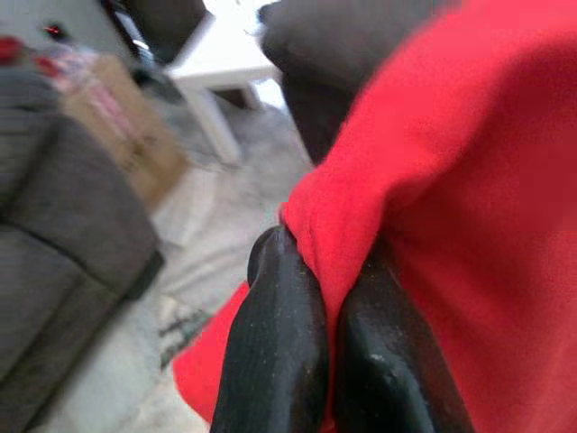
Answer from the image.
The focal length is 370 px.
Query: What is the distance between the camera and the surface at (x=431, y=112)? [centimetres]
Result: 6.3 cm
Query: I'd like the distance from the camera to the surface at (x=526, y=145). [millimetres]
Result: 66 mm
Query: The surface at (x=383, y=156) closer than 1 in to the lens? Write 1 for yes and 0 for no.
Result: 0
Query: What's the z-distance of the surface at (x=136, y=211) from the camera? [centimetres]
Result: 83.5 cm
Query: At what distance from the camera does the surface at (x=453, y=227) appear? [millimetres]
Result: 74 mm
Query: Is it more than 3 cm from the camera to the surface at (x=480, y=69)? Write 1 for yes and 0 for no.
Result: 1
